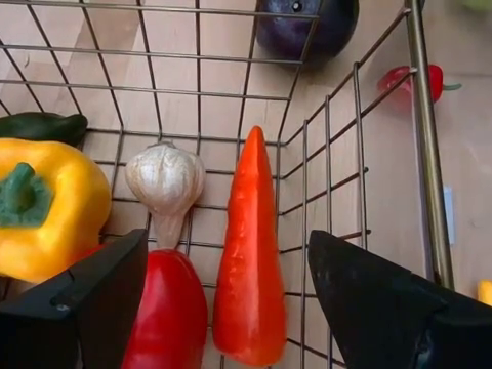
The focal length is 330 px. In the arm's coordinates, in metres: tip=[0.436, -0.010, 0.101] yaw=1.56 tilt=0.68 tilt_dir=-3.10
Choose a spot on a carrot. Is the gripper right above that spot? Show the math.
Carrot: pixel (250, 255)
Where the gripper would land: (225, 269)
Offset right in the picture ≈ 0.014 m
Offset up in the picture ≈ 0.006 m
Picture right, in the arm's axes = (cos(yaw), sin(yaw)) = (cos(1.56), sin(1.56)) = (0.011, 1.000)
Picture up, in the arm's axes = (-sin(yaw), cos(yaw)) = (-1.000, 0.011)
Move = offset right × picture right + offset up × picture up = 0.014 × (0.011, 1.000) + 0.006 × (-1.000, 0.011) = (-0.006, 0.014) m
Target = tip + move = (0.436, -0.010) + (-0.006, 0.014) = (0.430, 0.004) m
Distance to move = √((-0.006)² + 0.014²) = 0.015 m
Lined up (within 0.02 m)? 0.015 < 0.02, so yes
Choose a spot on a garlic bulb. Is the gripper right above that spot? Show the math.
Garlic bulb: pixel (164, 176)
Where the gripper would land: (225, 269)
Offset right in the picture ≈ -0.034 m
Offset up in the picture ≈ 0.050 m
Picture right, in the arm's axes = (cos(yaw), sin(yaw)) = (cos(1.56), sin(1.56)) = (0.011, 1.000)
Picture up, in the arm's axes = (-sin(yaw), cos(yaw)) = (-1.000, 0.011)
Move = offset right × picture right + offset up × picture up = -0.034 × (0.011, 1.000) + 0.050 × (-1.000, 0.011) = (-0.050, -0.033) m
Target = tip + move = (0.436, -0.010) + (-0.050, -0.033) = (0.386, -0.043) m
Distance to move = √((-0.050)² + (-0.033)²) = 0.060 m
Lined up (within 0.02 m)? 0.060 ≥ 0.02, so no
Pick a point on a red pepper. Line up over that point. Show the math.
Red pepper: pixel (167, 314)
Where the gripper would land: (225, 269)
Offset right in the picture ≈ -0.027 m
Offset up in the picture ≈ -0.022 m
Picture right, in the arm's axes = (cos(yaw), sin(yaw)) = (cos(1.56), sin(1.56)) = (0.011, 1.000)
Picture up, in the arm's axes = (-sin(yaw), cos(yaw)) = (-1.000, 0.011)
Move = offset right × picture right + offset up × picture up = -0.027 × (0.011, 1.000) + (-0.022) × (-1.000, 0.011) = (0.022, -0.027) m
Target = tip + move = (0.436, -0.010) + (0.022, -0.027) = (0.458, -0.037) m
Distance to move = √(0.022² + (-0.027)²) = 0.035 m
Lined up to begin with (within 0.02 m)? 0.035 ≥ 0.02, so no
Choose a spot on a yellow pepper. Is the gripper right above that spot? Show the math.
Yellow pepper: pixel (23, 205)
Where the gripper would land: (225, 269)
Offset right in the picture ≈ -0.094 m
Offset up in the picture ≈ 0.025 m
Picture right, in the arm's axes = (cos(yaw), sin(yaw)) = (cos(1.56), sin(1.56)) = (0.011, 1.000)
Picture up, in the arm's axes = (-sin(yaw), cos(yaw)) = (-1.000, 0.011)
Move = offset right × picture right + offset up × picture up = -0.094 × (0.011, 1.000) + 0.025 × (-1.000, 0.011) = (-0.026, -0.094) m
Target = tip + move = (0.436, -0.010) + (-0.026, -0.094) = (0.410, -0.104) m
Distance to move = √((-0.026)² + (-0.094)²) = 0.098 m
Lined up (within 0.02 m)? 0.098 ≥ 0.02, so no
